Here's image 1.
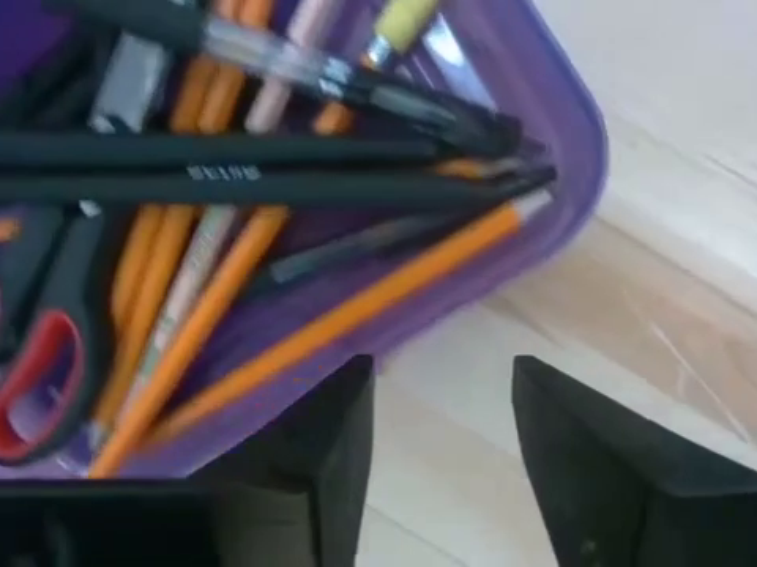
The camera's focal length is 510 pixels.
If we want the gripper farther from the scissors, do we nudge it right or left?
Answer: Right.
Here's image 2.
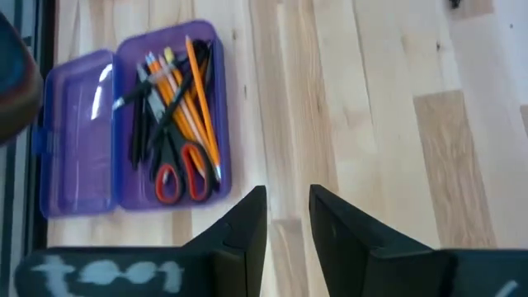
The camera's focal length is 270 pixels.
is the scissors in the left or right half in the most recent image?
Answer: Left.
